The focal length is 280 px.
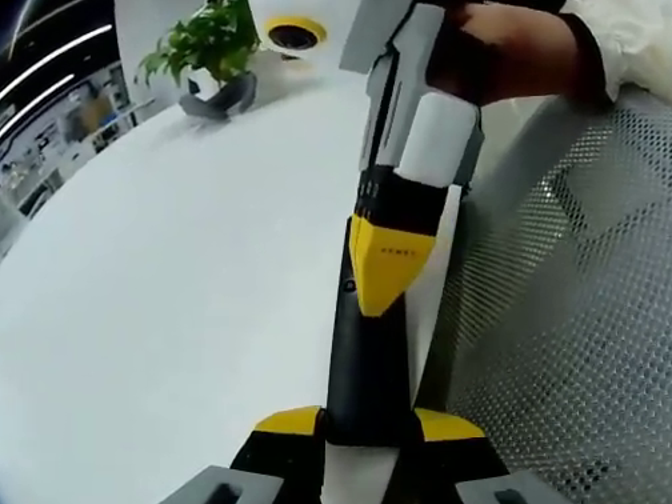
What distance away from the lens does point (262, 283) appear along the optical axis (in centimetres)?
18.9

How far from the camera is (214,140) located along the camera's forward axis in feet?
1.38

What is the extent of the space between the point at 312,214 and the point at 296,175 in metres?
0.07

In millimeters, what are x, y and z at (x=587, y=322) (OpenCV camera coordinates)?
(105, 29, 81)

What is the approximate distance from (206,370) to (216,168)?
0.27 m

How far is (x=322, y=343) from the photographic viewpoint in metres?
0.15

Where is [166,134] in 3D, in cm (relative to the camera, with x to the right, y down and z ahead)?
(-42.3, -28.9, 55.4)

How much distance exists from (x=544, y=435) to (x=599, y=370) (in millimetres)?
35

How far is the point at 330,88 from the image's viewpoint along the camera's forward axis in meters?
0.59

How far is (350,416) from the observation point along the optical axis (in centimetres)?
10.4

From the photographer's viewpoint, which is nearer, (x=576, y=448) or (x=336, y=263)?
(x=576, y=448)

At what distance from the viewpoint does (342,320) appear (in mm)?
135

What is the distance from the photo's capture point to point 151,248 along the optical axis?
237 mm

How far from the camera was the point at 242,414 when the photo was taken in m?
0.13

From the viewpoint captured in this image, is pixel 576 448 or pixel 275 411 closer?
pixel 576 448

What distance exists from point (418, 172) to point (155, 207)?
325 millimetres

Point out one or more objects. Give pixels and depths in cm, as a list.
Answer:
- remote (370, 366): 11.7 cm
